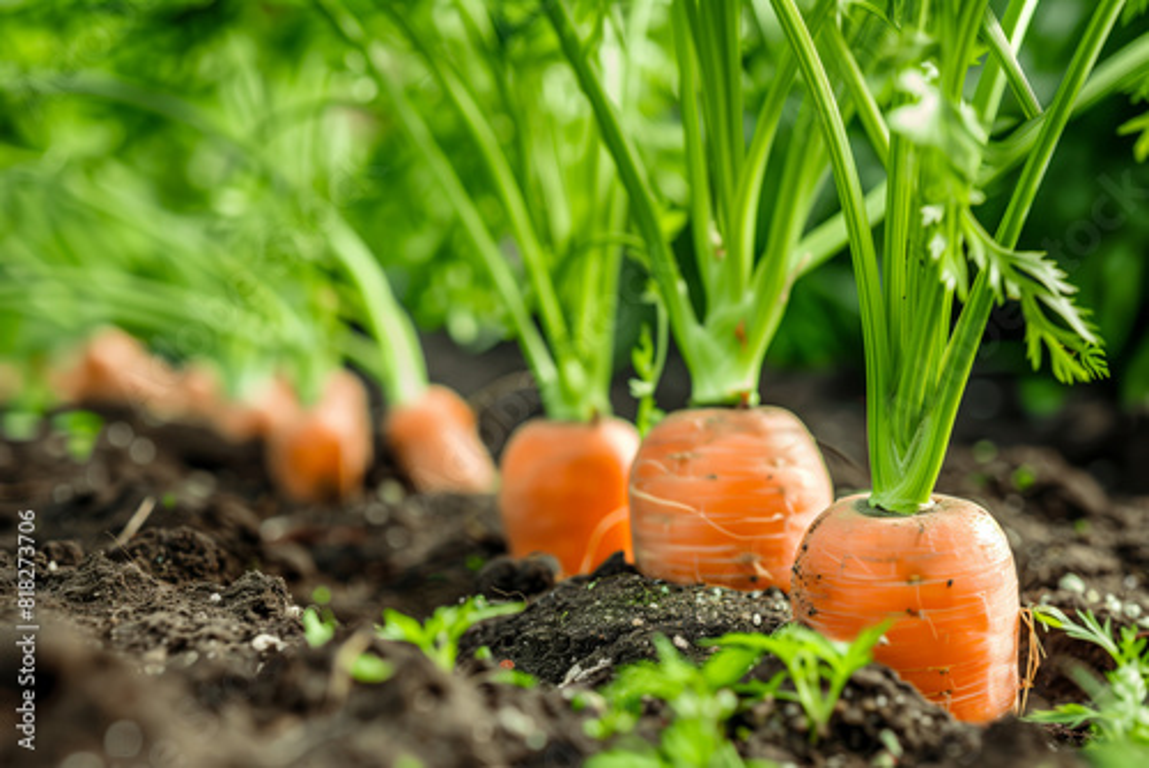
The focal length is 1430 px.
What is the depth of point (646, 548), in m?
0.346
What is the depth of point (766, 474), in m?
0.338
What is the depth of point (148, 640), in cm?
26.4
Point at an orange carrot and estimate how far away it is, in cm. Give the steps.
Pixel: (920, 596)
Endpoints: (816, 520), (1016, 670)
Apparent span = √((1016 − 816)² + (670 − 520)²) = 250 px
Real span ≈ 5.0 cm
Depth = focal length × real span / apparent span = 1430 × 5.0 / 250 = 28.6 cm
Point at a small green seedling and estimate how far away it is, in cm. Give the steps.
Pixel: (807, 667)
Endpoints: (704, 642), (865, 665)
Apparent span = √((865 − 704)² + (665 − 642)²) = 163 px
Real span ≈ 2.8 cm
Depth = focal length × real span / apparent span = 1430 × 2.8 / 163 = 24.6 cm
